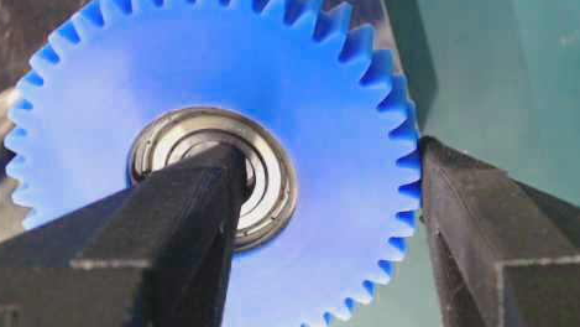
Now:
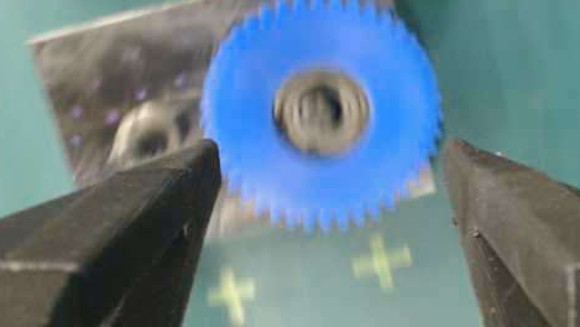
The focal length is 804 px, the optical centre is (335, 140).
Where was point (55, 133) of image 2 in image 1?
out of view
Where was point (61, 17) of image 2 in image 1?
out of view
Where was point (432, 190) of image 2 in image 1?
hidden
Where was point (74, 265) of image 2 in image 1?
on the gripper
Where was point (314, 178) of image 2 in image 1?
hidden
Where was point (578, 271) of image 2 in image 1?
on the gripper
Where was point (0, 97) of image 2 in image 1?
out of view
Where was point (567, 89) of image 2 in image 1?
out of view
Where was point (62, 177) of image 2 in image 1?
out of view
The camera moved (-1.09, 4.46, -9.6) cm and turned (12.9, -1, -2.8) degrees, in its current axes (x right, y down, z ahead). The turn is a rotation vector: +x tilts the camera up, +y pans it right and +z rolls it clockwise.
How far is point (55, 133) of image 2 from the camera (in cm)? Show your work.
Same point in image 1: out of view, so can't triangulate
Depth ≈ 36.3 cm
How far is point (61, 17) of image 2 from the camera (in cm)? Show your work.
Same point in image 1: out of view, so can't triangulate
Depth ≈ 35.2 cm
